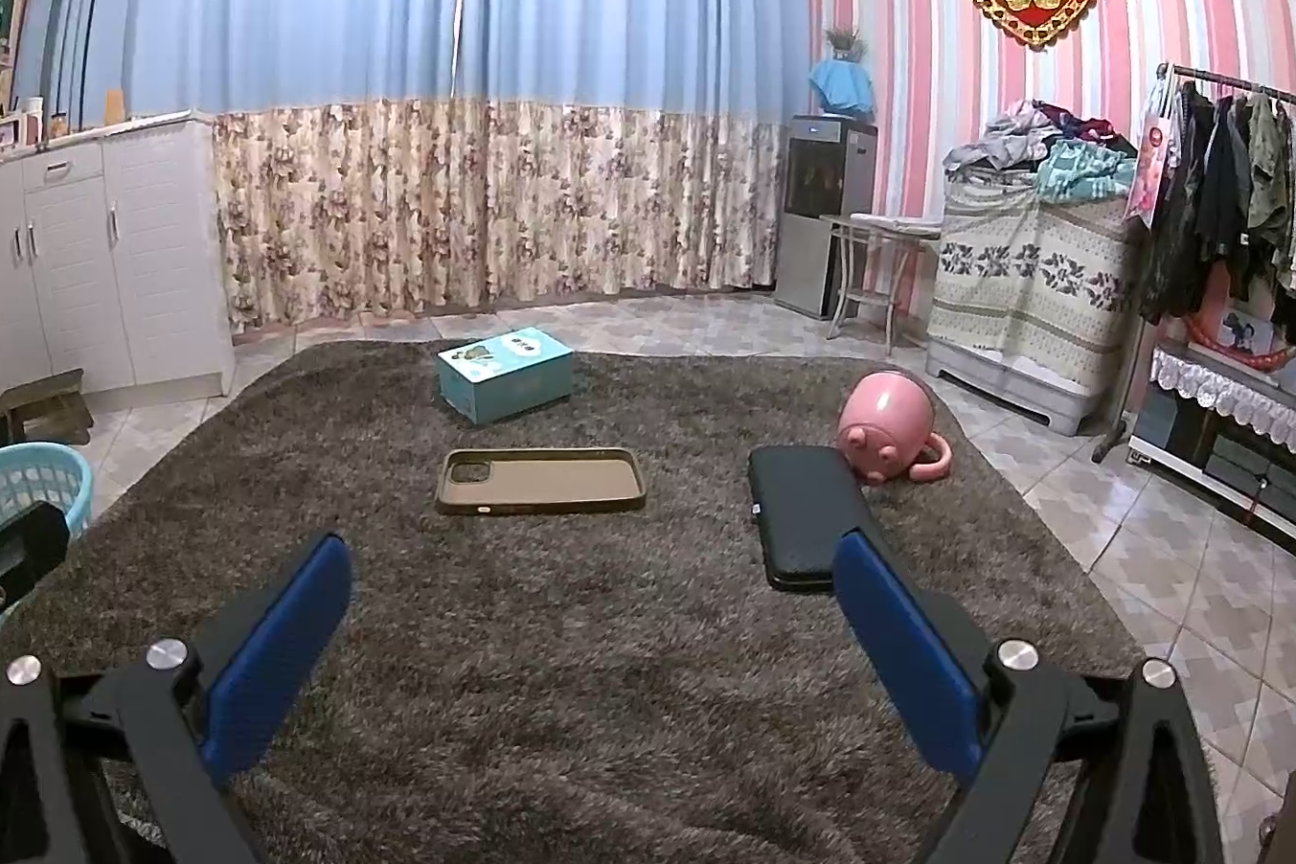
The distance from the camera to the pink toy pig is 422 mm.
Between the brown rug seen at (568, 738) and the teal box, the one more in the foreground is the brown rug.
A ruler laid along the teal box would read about 122 mm.
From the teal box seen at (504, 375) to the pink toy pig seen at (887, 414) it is 320 mm.
